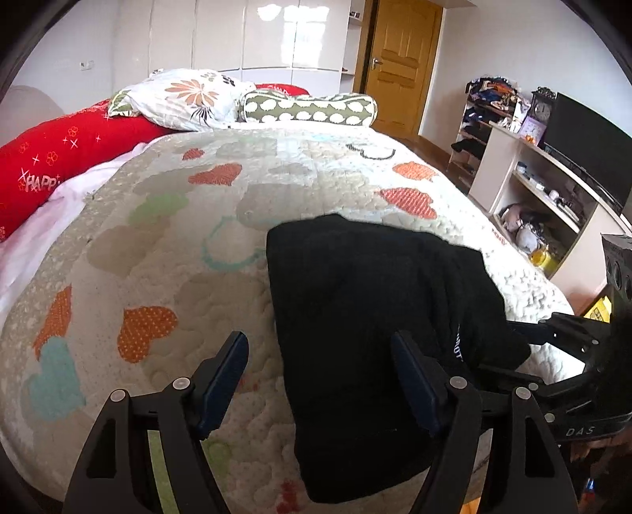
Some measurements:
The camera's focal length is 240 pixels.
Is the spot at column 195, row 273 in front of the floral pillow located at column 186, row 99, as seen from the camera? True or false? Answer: True
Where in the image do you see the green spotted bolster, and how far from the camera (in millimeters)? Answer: column 308, row 107, 649 mm
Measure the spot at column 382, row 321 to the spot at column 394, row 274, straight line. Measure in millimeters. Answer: Approximately 40 mm
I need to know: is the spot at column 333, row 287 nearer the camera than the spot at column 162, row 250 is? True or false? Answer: True
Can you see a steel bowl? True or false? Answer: False
